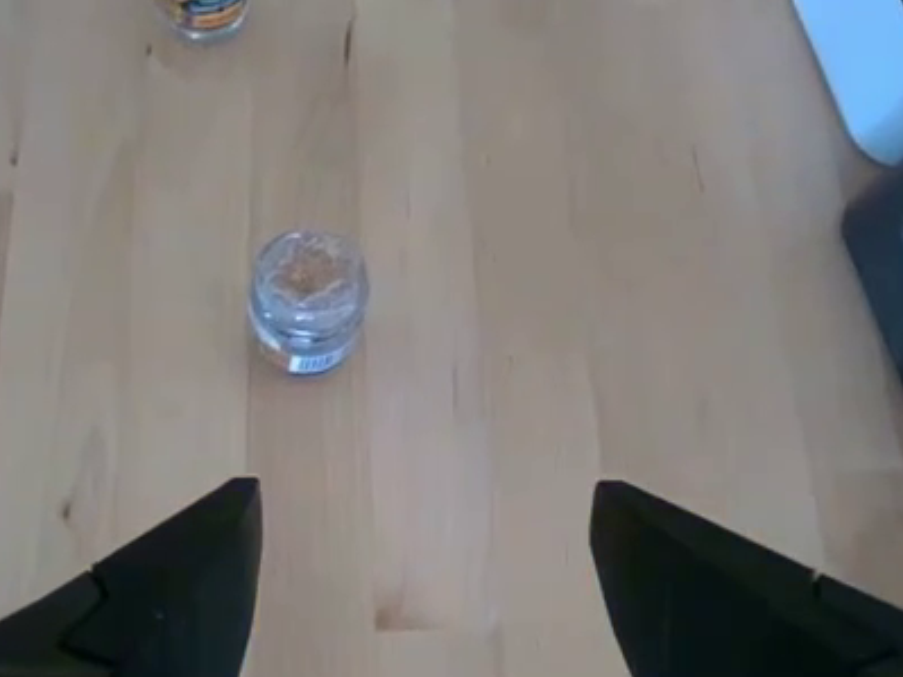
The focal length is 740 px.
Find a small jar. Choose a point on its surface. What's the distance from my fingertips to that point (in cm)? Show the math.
Where the fingertips would meet: pixel (435, 513), depth ≈ 10.9 cm
Small jar: pixel (311, 277), depth ≈ 24.2 cm
Forward = object depth - fingertip depth = 24.2 - 10.9 = 13.3 cm
Right of the fingertips ≈ -2.8 cm
Down from the fingertips ≈ -5.5 cm
Straight-line distance = √(forward² + right² + down²) = √(13.3² + (-2.8)² + (-5.5)²) = 14.7 cm
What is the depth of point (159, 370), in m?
0.28
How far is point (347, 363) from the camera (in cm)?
29.4
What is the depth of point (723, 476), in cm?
30.3
